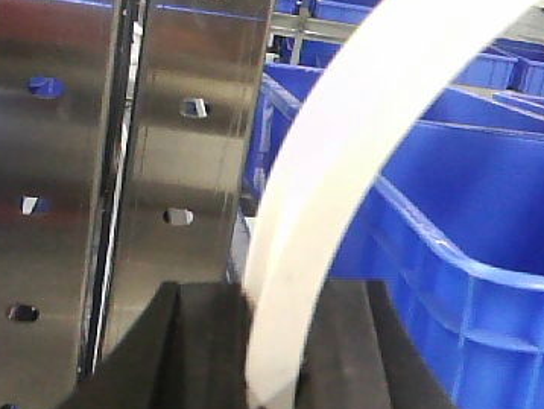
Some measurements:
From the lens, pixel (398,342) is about 10 centimetres away.
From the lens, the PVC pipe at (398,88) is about 9 centimetres away.
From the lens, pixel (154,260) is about 32 centimetres away.
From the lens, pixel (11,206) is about 30 centimetres away.
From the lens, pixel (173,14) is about 27 centimetres away.
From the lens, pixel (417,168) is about 71 centimetres away.
